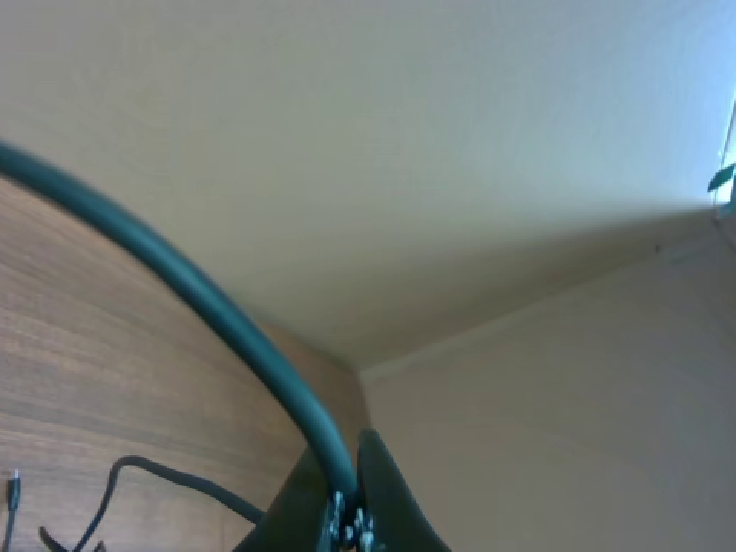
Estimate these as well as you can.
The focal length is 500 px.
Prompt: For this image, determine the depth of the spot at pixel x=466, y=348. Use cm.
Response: About 102.2 centimeters.

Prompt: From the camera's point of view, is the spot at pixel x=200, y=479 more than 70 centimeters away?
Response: Nope.

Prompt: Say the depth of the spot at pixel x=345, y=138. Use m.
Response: About 0.549 meters.

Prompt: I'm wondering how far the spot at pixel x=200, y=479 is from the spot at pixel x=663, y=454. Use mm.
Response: About 709 millimeters.

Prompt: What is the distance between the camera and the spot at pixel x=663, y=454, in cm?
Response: About 80.2 centimeters.

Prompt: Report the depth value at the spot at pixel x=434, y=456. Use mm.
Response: About 965 millimeters.

